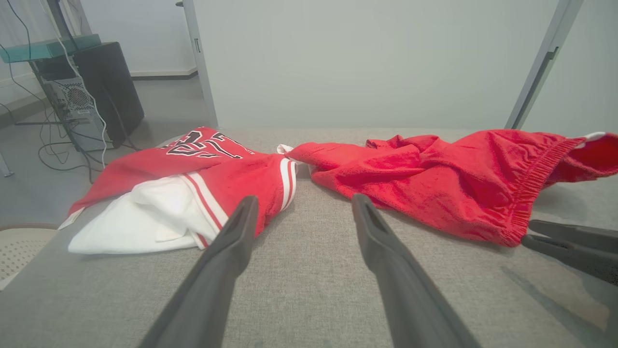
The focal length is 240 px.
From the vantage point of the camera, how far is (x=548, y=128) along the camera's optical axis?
29.51 inches

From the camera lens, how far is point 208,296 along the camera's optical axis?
6.0cm

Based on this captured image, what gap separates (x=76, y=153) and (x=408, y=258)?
1.710m

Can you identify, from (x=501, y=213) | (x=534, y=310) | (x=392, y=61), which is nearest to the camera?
(x=534, y=310)

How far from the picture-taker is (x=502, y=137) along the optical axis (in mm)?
250

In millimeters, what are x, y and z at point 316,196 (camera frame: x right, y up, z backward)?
(12, -35, -284)

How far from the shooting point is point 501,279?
199mm

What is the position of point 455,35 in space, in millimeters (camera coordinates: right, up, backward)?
(396, 353, -615)

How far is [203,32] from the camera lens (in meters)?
0.613

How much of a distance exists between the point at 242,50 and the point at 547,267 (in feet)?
2.315

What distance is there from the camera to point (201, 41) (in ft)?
2.056

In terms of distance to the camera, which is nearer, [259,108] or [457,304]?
[457,304]

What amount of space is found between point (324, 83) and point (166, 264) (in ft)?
1.967

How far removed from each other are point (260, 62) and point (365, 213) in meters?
0.654

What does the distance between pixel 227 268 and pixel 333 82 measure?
0.678m

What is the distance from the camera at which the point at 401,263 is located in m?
0.070

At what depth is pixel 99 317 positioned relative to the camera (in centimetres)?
18.2

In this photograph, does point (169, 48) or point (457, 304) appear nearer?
point (457, 304)

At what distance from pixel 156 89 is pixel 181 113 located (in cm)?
68.5

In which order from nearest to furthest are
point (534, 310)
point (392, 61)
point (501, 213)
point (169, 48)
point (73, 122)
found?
point (534, 310), point (501, 213), point (392, 61), point (73, 122), point (169, 48)

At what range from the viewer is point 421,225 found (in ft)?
0.801

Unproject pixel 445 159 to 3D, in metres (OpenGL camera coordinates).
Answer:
(0.144, 0.008, -0.244)

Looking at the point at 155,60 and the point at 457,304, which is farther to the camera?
the point at 155,60
